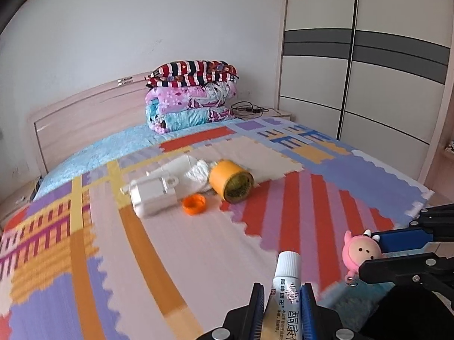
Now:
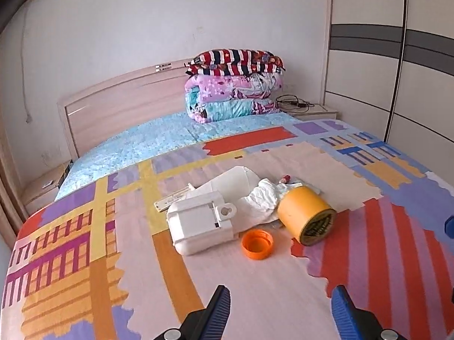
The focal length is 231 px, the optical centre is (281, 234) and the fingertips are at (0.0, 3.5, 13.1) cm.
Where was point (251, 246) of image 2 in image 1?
[189, 205]
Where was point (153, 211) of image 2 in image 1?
[119, 194]
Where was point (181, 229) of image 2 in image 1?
[139, 196]
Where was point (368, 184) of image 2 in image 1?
[292, 162]
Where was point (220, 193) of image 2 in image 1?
[168, 172]
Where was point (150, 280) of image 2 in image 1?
[116, 238]
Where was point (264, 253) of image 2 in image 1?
[198, 209]
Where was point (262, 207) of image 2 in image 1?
[198, 179]
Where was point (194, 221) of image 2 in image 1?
[148, 190]
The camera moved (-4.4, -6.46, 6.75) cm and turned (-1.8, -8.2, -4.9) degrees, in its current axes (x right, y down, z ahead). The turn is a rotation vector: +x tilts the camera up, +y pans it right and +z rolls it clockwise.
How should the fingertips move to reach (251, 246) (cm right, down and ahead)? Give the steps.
Same point in image 1: (189, 205)
Lens distortion: small
Corrected for the turn = (189, 205) rotated by (1.8, 8.2, 4.9) degrees = (228, 193)
Shift in y = 193 - 246 = -53 px
Pixels from centre = 193 - 234 = -41 px
Depth = (focal length * move down - pixels from centre * move ahead) / shift = (231 * (-6.46) - (-41) * 6.75) / (-53) = (-1492.26 - (-276.75)) / (-53) = -1215.51 / (-53) = 22.9 cm
Right of the camera = (x - centre x) * depth / focal length = (251 - 281) * 22.9 / 231 = -3.0 cm
Down from the camera = (y - centre y) * depth / focal length = (246 - 234) * 22.9 / 231 = 1.2 cm
Offset = (right, down, depth) - fingertips = (-3.0, 1.2, 22.9) - (0.0, 3.5, 13.1) = (-3.0, -2.3, 9.8) cm
Between the fingers? no
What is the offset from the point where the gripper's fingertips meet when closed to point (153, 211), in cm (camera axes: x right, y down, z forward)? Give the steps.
Same point in image 1: (119, 194)
Lens distortion: too large to triangulate
Depth by eye: about 26.1 cm
Right of the camera: about -16.4 cm
Down from the camera: about -2.9 cm
Offset = (right, down, depth) - fingertips = (-16.4, -2.9, 26.1) - (0.0, 3.5, 13.1) = (-16.4, -6.4, 13.0) cm
Between the fingers? no
